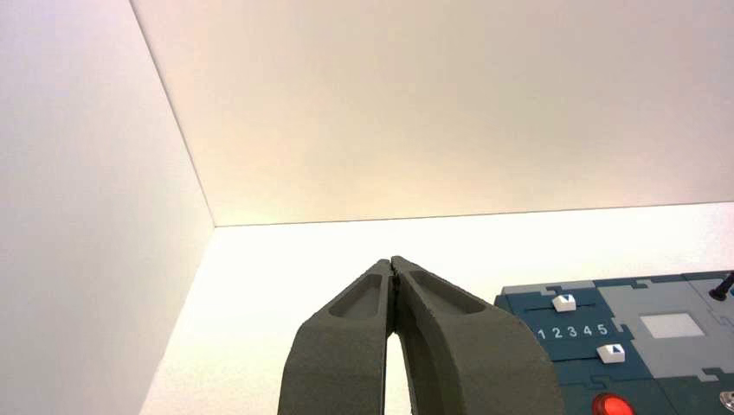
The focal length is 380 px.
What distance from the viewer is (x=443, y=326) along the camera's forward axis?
0.081m

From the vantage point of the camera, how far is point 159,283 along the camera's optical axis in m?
0.449

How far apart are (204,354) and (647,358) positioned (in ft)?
1.516

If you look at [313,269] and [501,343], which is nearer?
[501,343]

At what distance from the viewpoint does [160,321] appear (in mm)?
445

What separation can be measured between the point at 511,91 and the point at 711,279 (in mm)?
307

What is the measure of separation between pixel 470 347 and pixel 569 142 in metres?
0.552

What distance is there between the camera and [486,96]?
1.610 ft

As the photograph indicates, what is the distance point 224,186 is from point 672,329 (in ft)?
1.868

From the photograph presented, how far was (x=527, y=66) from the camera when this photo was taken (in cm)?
46.8

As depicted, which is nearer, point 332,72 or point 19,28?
point 19,28

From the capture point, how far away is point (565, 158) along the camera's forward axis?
0.553 m

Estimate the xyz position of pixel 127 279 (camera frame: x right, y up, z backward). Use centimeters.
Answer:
(-25.1, -7.3, -39.1)

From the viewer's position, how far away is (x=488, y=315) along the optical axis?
0.086 meters

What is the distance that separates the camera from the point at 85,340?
332mm

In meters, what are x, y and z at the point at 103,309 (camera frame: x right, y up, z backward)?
(-0.251, -0.095, -0.355)

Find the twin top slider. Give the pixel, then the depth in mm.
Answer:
(565, 303), 371 mm

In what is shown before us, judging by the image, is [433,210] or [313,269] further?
[433,210]
